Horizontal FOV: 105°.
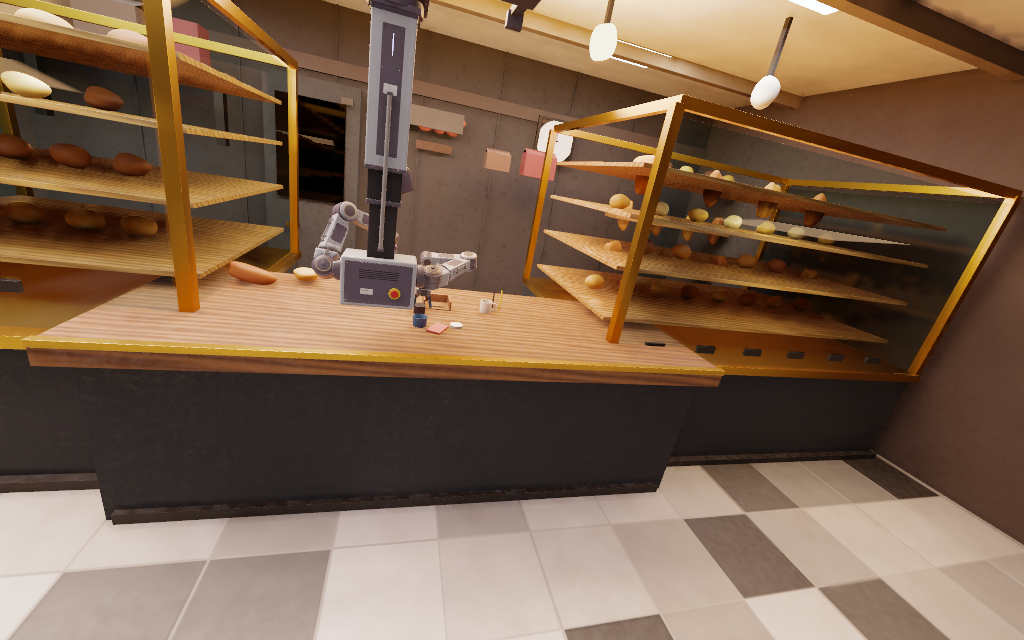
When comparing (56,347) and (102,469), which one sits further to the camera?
(102,469)

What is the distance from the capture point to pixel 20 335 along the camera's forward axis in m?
1.653

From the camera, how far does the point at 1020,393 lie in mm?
2836

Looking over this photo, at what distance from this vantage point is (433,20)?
430.0cm

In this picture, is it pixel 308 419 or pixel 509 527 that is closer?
pixel 308 419

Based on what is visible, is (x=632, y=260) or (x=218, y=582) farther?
(x=632, y=260)

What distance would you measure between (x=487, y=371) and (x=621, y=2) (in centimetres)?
322.9

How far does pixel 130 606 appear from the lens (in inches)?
59.74

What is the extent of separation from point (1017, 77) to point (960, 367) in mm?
2199

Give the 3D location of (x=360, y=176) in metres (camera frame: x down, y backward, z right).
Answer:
(-1.830, -5.022, -1.932)

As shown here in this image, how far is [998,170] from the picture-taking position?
9.916 feet

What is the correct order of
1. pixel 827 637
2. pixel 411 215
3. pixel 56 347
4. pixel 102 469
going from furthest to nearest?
pixel 411 215 > pixel 827 637 > pixel 102 469 > pixel 56 347

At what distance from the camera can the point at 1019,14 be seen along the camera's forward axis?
2.422 meters

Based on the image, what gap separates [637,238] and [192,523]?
2.661 metres

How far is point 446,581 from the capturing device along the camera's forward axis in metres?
1.821

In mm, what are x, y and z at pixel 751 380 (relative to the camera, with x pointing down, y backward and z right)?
(440, -2866, 1743)

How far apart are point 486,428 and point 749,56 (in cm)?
423.0

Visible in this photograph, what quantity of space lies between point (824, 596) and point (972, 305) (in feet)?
8.930

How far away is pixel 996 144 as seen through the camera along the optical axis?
3043 millimetres

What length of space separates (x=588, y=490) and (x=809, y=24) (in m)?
3.783

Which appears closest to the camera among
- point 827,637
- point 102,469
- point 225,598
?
point 225,598

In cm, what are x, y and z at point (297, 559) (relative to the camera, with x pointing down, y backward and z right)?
(109.4, -179.8, -98.0)

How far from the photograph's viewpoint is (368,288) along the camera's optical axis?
163.0 cm
